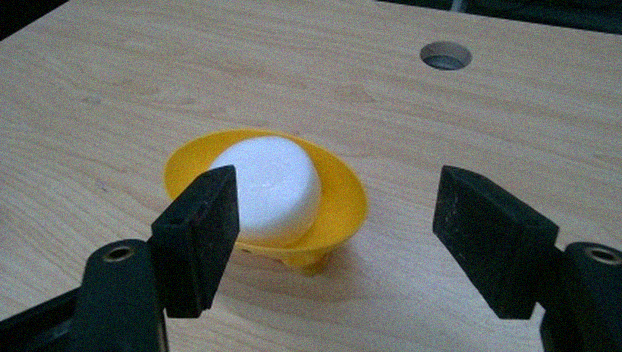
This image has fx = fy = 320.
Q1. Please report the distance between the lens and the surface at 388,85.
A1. Approx. 30.5 centimeters

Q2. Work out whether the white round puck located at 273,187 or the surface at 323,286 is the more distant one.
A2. The surface at 323,286

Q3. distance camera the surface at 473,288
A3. Approx. 19.2 centimeters

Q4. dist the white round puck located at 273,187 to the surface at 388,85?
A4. Approx. 18.8 centimeters

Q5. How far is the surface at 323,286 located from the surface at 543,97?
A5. Approx. 25.4 centimeters

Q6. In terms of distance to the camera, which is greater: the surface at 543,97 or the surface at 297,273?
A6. The surface at 543,97

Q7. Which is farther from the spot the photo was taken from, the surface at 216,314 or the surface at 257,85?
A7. The surface at 257,85

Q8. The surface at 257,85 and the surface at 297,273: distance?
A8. Approx. 19.9 centimeters

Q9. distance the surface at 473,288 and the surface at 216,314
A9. Approx. 15.8 centimeters

